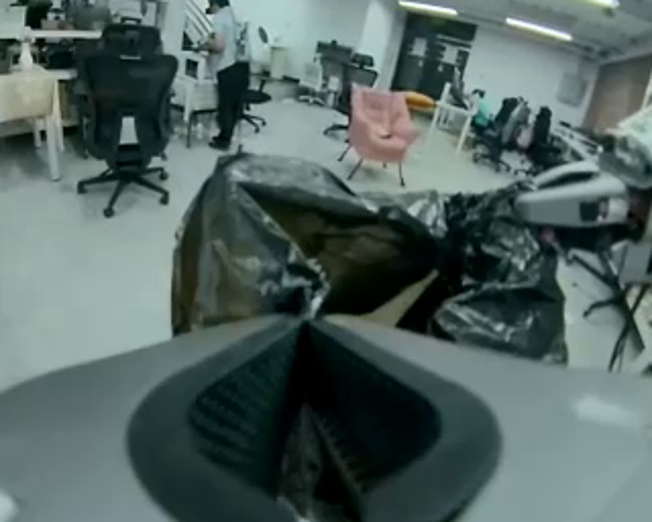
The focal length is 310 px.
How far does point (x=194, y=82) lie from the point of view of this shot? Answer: approx. 223 cm
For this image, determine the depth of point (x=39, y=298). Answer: approx. 108 cm
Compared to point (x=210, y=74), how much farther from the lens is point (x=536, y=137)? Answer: approx. 183 cm
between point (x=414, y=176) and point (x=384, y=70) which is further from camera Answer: point (x=384, y=70)
